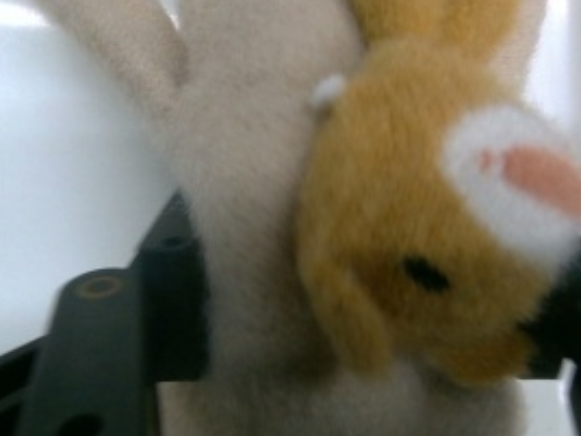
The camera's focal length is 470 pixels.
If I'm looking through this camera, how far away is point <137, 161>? approx. 4.5 in
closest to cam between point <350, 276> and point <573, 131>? point <350, 276>
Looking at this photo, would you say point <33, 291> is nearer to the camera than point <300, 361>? no
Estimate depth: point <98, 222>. approx. 4.5 in
